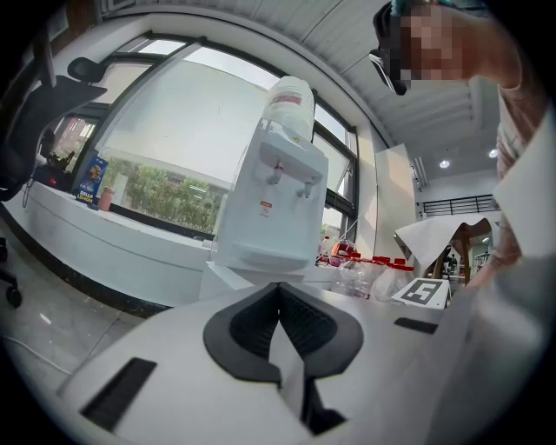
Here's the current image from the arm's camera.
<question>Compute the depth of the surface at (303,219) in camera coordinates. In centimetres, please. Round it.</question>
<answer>Roughly 42 cm.</answer>
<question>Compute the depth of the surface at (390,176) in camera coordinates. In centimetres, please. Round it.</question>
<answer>Roughly 120 cm.</answer>
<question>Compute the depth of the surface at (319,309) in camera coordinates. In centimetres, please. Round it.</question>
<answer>Roughly 6 cm.</answer>
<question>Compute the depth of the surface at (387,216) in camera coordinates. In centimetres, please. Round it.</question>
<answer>Roughly 117 cm.</answer>
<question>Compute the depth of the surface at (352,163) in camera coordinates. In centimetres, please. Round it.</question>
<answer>Roughly 164 cm.</answer>
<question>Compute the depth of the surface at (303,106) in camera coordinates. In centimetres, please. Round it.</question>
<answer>Roughly 48 cm.</answer>
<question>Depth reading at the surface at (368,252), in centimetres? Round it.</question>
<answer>Around 125 cm.</answer>
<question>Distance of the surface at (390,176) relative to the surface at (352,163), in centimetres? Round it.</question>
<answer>Estimated: 58 cm.</answer>
